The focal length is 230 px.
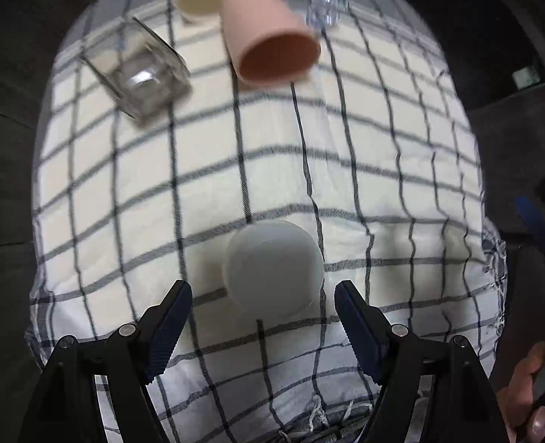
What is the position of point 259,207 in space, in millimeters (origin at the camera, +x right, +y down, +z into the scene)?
(-12, -13, 210)

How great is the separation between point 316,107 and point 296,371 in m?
0.284

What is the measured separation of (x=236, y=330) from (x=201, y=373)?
6.8cm

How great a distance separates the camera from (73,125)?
0.174m

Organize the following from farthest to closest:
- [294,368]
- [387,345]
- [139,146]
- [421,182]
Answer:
1. [421,182]
2. [294,368]
3. [139,146]
4. [387,345]

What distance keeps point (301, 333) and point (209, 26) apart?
14.13 inches

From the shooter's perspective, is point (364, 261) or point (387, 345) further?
point (364, 261)

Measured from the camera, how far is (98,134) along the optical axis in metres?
0.181

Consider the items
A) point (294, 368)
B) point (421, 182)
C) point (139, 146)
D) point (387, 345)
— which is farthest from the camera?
point (421, 182)

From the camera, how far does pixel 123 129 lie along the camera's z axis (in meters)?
0.186

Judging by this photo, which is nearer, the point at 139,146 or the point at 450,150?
the point at 139,146

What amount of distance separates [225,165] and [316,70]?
151 millimetres

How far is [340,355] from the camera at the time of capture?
0.752 ft

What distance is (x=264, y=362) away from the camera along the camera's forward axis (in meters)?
0.213

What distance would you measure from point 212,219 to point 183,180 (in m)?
0.045

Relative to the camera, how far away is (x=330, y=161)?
0.221 metres

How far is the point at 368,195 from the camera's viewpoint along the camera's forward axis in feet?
0.750

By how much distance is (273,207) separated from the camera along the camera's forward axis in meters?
0.212

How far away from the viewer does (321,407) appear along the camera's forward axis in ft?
0.755

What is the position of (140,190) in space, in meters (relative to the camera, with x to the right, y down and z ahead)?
(-0.123, -0.029, 0.192)

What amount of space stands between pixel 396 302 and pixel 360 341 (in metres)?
0.200

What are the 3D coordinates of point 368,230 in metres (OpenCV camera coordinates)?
(0.100, 0.010, 0.228)

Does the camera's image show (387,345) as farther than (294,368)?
No
